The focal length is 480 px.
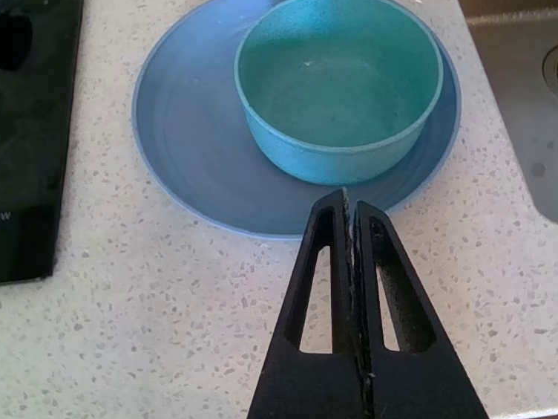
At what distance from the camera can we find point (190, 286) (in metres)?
0.262

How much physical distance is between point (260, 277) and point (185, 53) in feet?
0.527

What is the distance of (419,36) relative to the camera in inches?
10.78

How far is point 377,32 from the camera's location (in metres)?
0.296

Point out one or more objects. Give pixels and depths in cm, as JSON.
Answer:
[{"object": "plate", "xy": [194, 150], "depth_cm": 29.4}]

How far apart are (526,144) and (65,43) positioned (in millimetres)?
319

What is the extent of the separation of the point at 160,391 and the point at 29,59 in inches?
9.83

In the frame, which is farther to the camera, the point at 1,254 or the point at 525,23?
the point at 525,23

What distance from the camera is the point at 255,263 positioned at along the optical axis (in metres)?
0.266

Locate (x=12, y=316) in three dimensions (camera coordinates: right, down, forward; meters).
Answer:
(-0.143, 0.058, 0.261)

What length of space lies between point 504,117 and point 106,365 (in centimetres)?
28.1

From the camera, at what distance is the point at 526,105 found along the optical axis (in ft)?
1.032

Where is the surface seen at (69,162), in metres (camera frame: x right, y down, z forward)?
(-0.129, -0.029, 0.303)

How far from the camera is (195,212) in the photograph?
263 millimetres

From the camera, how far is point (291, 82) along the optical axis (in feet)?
1.052

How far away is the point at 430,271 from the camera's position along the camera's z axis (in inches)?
10.19
